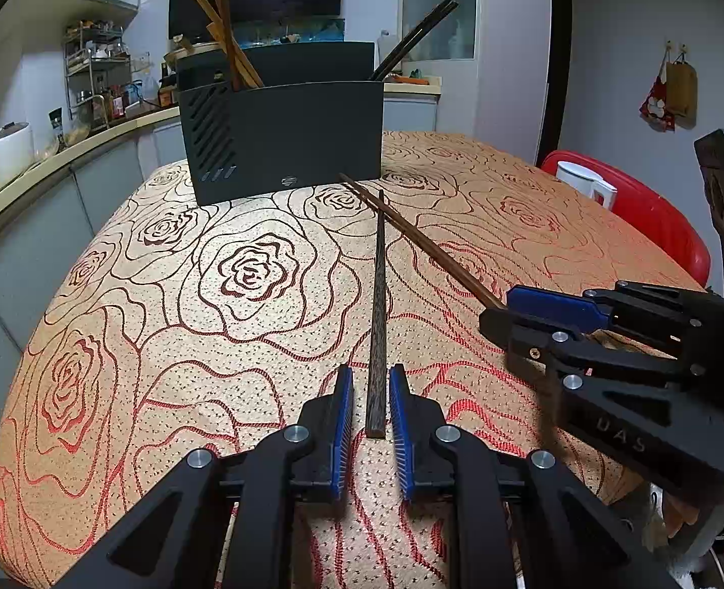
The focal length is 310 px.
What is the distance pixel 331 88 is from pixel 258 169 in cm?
11.1

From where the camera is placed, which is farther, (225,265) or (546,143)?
(546,143)

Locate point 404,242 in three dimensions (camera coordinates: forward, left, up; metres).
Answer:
(0.225, -0.031, 0.038)

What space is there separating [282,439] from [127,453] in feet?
0.300

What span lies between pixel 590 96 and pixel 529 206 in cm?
216.1

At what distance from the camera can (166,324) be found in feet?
0.513

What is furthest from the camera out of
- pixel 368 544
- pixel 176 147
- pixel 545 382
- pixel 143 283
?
pixel 176 147

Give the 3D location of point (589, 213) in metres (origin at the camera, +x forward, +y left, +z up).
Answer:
(0.307, -0.288, 0.104)

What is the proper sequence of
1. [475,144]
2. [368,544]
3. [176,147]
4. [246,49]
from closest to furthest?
1. [368,544]
2. [246,49]
3. [475,144]
4. [176,147]

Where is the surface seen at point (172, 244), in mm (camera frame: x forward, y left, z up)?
(229, 162, 43)

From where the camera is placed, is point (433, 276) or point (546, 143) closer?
point (433, 276)

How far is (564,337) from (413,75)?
1375 mm

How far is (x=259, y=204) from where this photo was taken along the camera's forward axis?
0.284 m

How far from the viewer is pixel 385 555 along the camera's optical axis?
0.074 metres

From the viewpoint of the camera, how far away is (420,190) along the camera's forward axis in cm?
31.2

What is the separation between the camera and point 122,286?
0.185 m

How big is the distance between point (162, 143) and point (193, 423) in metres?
1.216

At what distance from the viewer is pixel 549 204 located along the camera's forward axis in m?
0.314

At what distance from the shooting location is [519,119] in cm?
88.0

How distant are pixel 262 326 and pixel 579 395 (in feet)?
0.476

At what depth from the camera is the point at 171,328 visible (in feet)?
0.506

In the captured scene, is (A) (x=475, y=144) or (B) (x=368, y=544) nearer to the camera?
(B) (x=368, y=544)

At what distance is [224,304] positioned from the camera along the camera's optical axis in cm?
17.0
